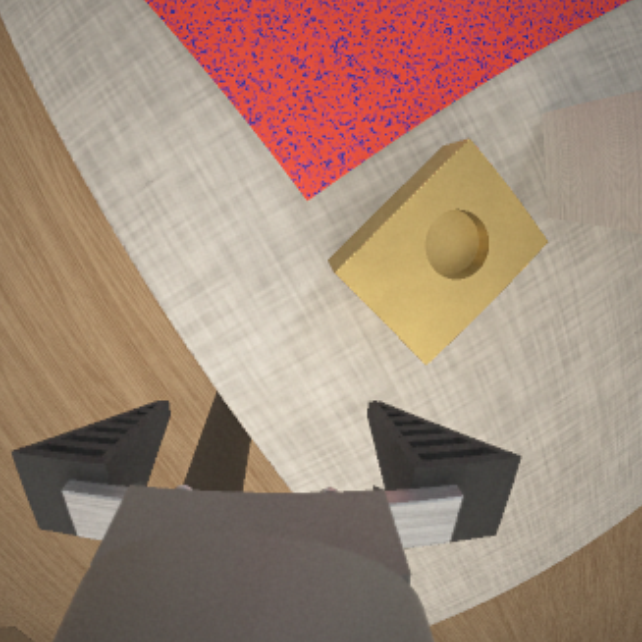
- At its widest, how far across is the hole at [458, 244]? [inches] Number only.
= 1.4
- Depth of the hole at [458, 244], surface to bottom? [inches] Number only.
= 0.5
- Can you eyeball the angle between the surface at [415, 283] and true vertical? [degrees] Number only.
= 90
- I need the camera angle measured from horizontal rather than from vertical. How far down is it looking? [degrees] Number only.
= 72
